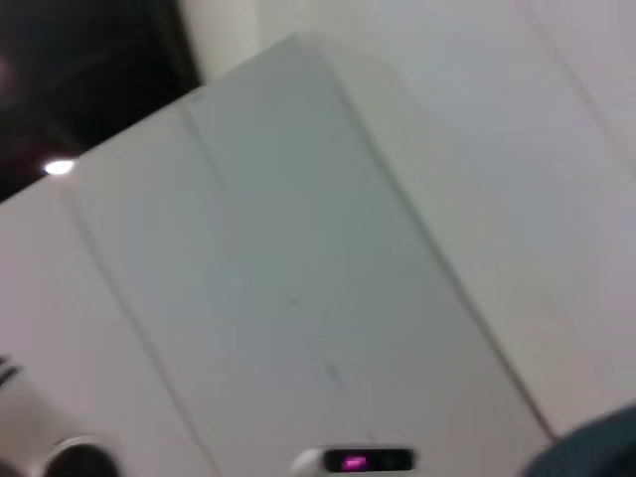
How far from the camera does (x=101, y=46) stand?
3321mm

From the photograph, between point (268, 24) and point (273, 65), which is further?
point (268, 24)

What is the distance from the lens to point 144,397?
52.77 inches

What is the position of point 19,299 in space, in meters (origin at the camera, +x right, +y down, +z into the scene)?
(-0.675, 0.127, 1.343)

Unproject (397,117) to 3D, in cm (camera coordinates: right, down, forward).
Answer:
(15.2, -25.8, 124.8)

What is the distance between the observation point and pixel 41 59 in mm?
3286

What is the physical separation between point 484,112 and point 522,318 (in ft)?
1.59

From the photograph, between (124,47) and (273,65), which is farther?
(124,47)

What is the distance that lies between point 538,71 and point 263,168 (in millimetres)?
765

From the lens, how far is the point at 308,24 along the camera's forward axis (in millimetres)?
1458

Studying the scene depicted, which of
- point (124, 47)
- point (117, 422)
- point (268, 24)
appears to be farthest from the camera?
point (124, 47)

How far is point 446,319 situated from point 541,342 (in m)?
0.23

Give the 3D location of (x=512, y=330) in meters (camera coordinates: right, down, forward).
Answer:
(0.398, 0.188, 1.282)

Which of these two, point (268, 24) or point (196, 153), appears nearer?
point (196, 153)

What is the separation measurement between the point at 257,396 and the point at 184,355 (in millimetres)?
188

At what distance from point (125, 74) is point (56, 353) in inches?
102.76

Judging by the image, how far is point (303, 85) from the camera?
139.9cm

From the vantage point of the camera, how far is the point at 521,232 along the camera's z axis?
0.99m

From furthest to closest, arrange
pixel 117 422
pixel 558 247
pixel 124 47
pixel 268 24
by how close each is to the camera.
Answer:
pixel 124 47 > pixel 268 24 > pixel 117 422 > pixel 558 247

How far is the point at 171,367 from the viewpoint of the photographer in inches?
53.02

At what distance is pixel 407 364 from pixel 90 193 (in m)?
0.81

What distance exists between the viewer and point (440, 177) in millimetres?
1197

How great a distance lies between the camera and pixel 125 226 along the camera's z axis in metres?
1.37
